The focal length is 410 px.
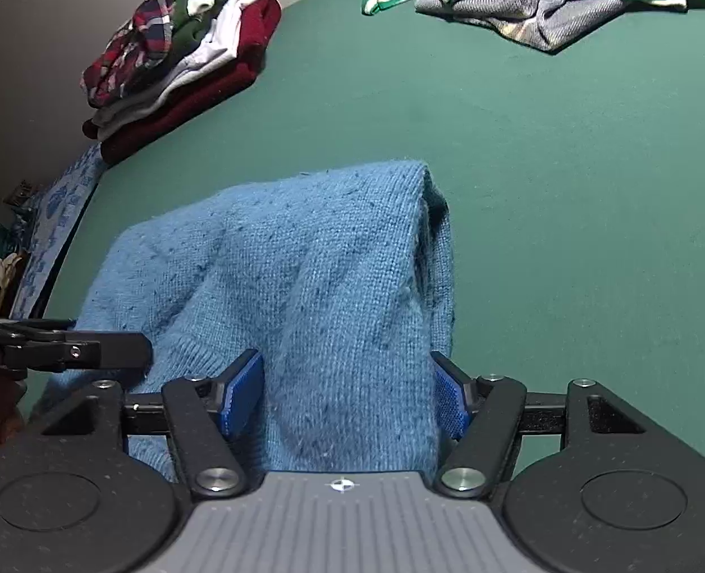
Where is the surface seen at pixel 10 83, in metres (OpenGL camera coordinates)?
(-0.728, 0.412, -0.578)

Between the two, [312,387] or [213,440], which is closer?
[213,440]

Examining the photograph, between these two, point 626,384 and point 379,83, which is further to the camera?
point 379,83

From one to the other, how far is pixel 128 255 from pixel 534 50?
0.295 metres

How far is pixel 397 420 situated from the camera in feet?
0.406

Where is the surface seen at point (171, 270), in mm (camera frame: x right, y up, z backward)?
(-86, 6, -186)

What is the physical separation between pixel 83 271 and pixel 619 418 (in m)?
0.493

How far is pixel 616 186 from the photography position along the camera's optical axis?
172 mm

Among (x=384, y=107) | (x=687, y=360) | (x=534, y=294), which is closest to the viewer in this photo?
(x=687, y=360)

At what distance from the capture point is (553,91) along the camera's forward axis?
215 millimetres

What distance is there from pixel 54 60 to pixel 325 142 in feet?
2.239

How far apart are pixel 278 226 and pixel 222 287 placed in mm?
39

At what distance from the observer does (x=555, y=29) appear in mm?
221

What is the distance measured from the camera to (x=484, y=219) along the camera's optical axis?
0.664 feet

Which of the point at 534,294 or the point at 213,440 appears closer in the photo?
the point at 213,440

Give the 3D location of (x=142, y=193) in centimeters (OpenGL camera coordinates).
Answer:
(-23.1, 9.9, -41.1)

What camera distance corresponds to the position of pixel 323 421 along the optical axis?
12.9cm

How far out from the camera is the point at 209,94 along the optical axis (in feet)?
1.354

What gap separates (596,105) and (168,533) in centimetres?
26.3

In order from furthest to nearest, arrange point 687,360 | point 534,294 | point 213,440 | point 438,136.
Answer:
point 438,136 → point 534,294 → point 687,360 → point 213,440

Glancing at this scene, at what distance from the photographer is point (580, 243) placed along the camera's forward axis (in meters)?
0.171

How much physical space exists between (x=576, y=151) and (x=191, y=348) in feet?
0.707

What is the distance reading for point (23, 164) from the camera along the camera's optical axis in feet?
2.600
